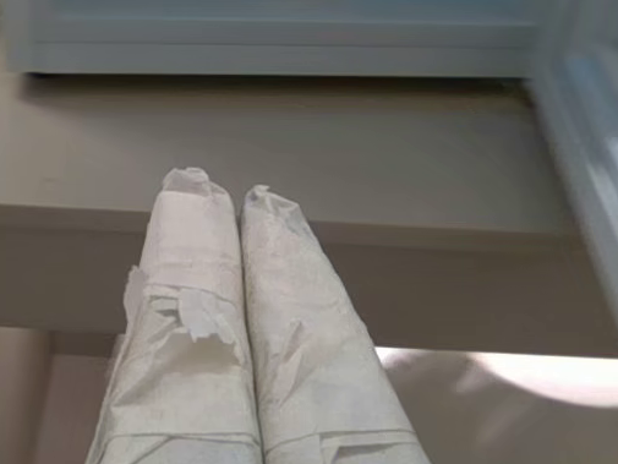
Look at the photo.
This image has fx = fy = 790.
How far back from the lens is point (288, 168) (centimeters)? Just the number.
47.0
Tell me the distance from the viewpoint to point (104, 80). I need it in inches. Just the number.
20.6
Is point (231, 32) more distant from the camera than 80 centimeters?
No.
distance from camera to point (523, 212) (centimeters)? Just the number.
47.0
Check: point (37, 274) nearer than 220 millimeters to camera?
No.
